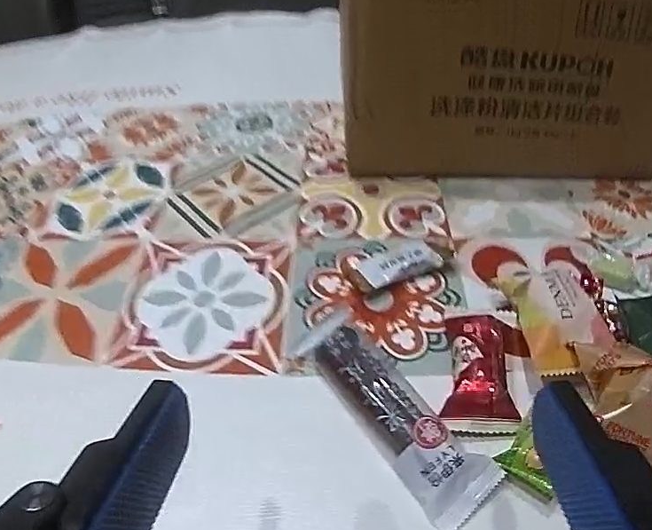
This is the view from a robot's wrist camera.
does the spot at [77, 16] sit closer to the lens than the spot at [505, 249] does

no

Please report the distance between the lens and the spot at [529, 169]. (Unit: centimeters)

35.1

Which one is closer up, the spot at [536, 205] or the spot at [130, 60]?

spot at [536, 205]

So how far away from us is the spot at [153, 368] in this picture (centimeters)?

24.6

